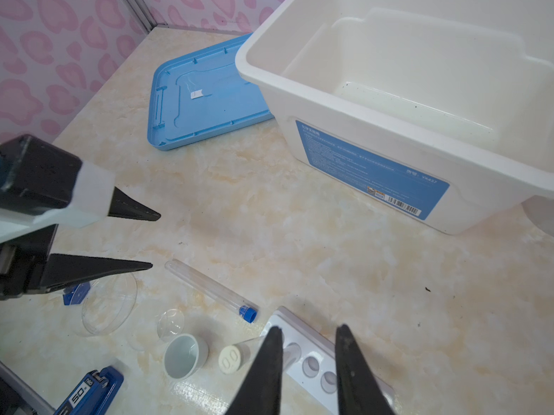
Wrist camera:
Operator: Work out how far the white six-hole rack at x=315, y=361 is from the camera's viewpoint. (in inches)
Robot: The camera is 9.6 inches from the white six-hole rack at x=315, y=361.
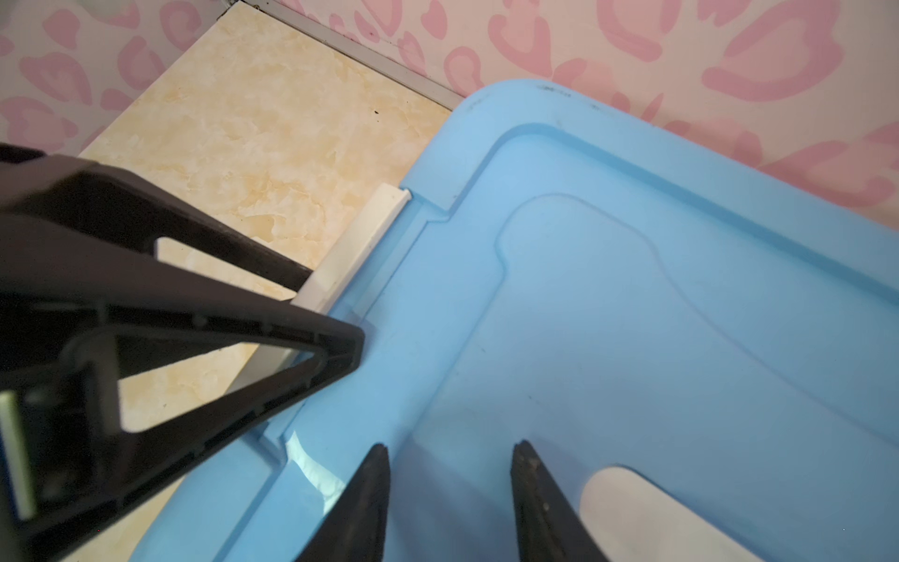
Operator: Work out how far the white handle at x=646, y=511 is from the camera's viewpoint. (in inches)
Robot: The camera is 3.5 inches from the white handle at x=646, y=511.
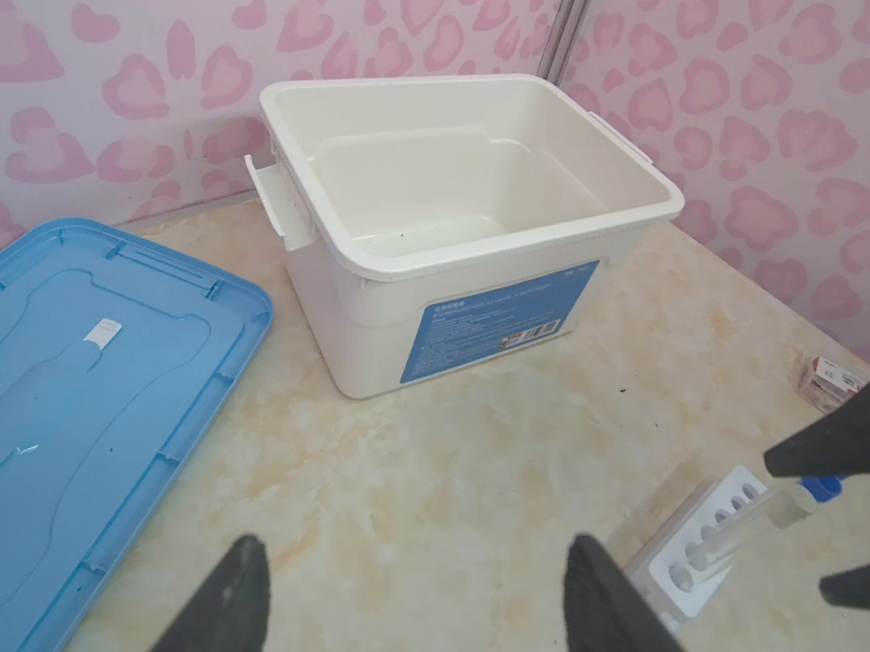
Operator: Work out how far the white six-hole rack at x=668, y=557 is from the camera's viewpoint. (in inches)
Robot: The camera is 14.9 inches from the white six-hole rack at x=668, y=557.
